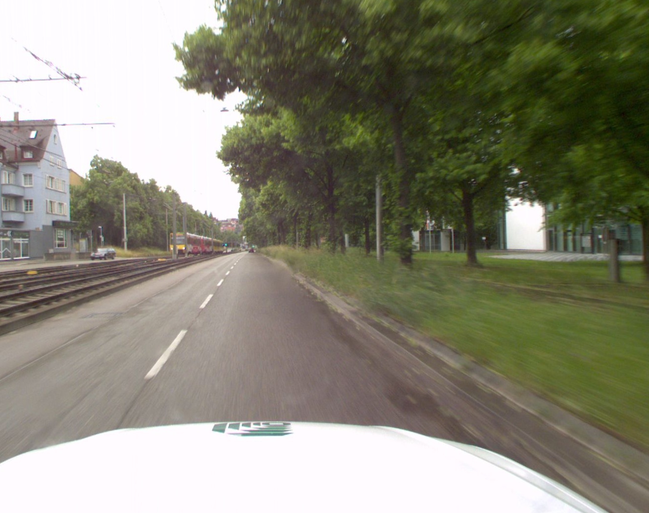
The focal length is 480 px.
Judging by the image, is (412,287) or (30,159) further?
(30,159)

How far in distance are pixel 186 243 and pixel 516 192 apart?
4581cm

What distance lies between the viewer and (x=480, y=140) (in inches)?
807

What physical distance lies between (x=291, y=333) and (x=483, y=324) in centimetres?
321

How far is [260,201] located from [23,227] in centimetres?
3236

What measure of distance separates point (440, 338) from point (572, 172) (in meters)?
15.7

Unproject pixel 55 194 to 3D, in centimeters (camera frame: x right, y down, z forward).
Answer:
(-3435, -769, 5612)

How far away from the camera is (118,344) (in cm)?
708

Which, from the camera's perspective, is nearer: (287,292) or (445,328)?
(445,328)

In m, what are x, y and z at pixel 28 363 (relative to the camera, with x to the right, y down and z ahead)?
(-3.83, 1.38, 5.71)

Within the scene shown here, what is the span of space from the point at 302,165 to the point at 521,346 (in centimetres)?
1634

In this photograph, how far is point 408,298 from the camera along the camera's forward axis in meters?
8.00

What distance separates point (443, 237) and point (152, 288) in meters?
68.5

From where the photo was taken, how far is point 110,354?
629 centimetres

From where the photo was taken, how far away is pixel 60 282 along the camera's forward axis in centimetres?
1789

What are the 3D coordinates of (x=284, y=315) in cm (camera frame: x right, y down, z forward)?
(-90, 121, 1008)

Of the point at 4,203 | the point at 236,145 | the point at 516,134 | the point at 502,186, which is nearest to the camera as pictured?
the point at 516,134

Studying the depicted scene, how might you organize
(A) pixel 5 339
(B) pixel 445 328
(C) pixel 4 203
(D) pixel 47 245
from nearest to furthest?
(B) pixel 445 328
(A) pixel 5 339
(C) pixel 4 203
(D) pixel 47 245

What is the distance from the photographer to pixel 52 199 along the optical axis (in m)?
55.1

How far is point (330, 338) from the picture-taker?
25.5 ft

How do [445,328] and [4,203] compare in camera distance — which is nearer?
[445,328]

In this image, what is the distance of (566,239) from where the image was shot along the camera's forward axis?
2047 inches

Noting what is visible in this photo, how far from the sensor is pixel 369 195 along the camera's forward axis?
31.5m
